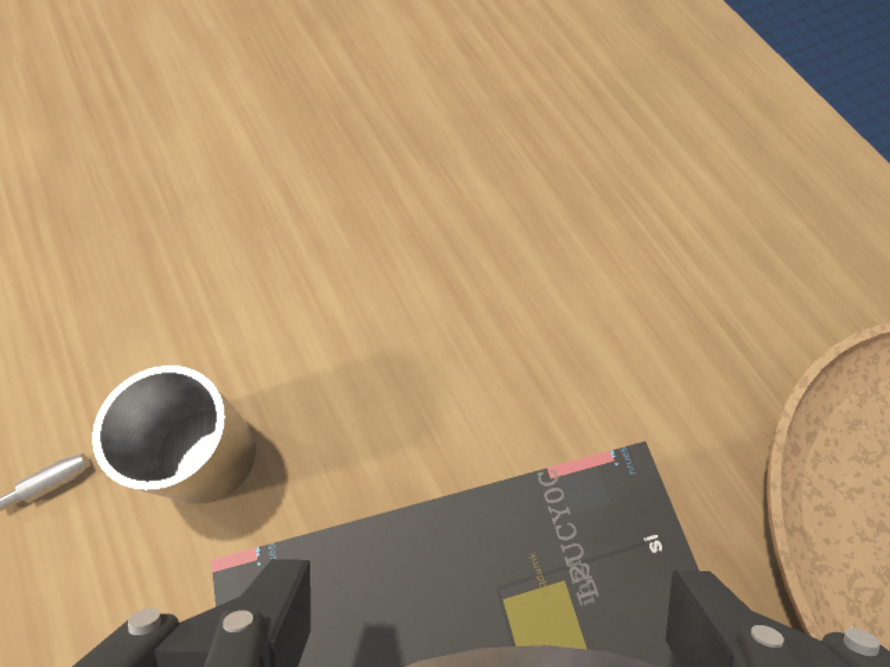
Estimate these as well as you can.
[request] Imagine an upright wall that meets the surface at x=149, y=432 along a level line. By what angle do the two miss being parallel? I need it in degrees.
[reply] 2°
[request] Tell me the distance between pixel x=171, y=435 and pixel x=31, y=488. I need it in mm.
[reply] 57 mm
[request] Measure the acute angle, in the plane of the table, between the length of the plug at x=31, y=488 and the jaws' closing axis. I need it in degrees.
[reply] 34°
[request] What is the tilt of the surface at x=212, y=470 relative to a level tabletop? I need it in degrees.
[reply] 89°
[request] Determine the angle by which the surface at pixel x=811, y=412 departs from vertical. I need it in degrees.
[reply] 62°
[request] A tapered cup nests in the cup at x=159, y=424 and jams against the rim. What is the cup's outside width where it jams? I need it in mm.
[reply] 41 mm
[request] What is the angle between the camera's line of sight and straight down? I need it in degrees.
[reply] 24°
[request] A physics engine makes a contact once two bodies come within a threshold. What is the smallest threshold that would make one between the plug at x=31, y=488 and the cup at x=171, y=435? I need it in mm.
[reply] 27 mm
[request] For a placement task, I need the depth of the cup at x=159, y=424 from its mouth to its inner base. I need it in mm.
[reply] 48 mm
